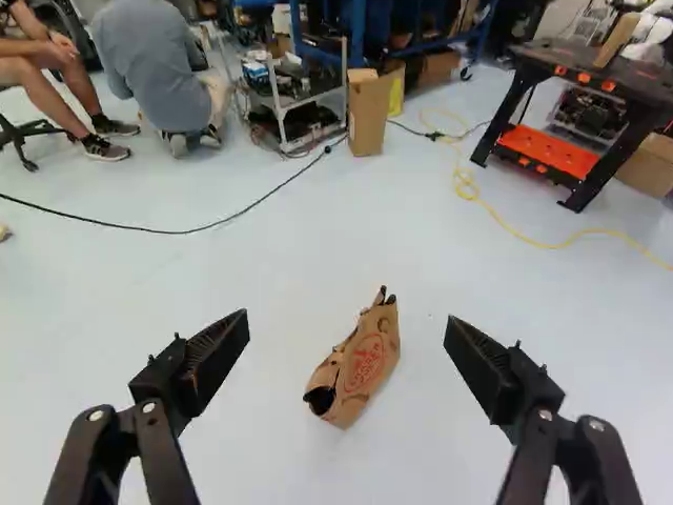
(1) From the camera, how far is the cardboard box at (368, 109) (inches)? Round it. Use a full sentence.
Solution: The cardboard box at (368, 109) is at a depth of 59 inches.
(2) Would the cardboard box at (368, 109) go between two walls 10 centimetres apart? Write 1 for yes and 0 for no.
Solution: 0
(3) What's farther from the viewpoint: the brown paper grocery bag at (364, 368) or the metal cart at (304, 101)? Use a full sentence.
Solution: When the brown paper grocery bag at (364, 368) and the metal cart at (304, 101) are compared by camera distance, the farther is the metal cart.
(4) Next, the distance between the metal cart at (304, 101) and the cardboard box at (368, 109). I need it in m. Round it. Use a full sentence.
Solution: The segment joining the metal cart at (304, 101) and the cardboard box at (368, 109) has a length of 0.38 metres.
